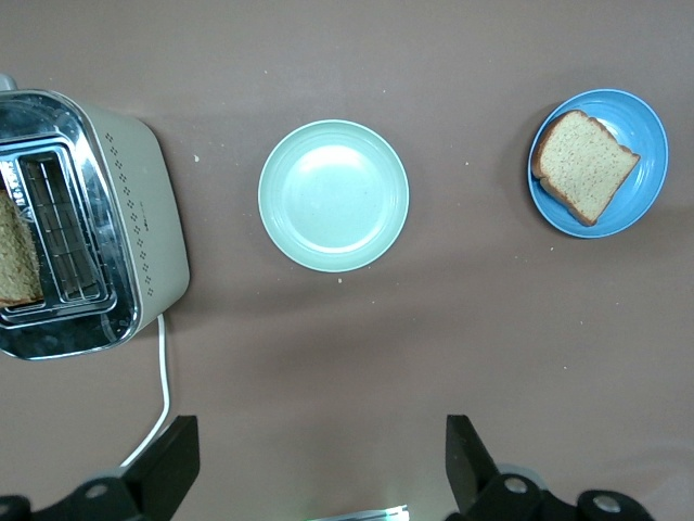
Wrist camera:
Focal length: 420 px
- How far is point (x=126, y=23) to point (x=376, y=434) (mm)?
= 663
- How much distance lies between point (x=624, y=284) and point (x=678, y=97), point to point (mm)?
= 271
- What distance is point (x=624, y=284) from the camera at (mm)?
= 628
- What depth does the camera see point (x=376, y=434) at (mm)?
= 652
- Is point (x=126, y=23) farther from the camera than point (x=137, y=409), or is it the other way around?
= point (x=137, y=409)
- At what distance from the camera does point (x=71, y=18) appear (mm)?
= 514
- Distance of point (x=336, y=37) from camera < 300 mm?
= no
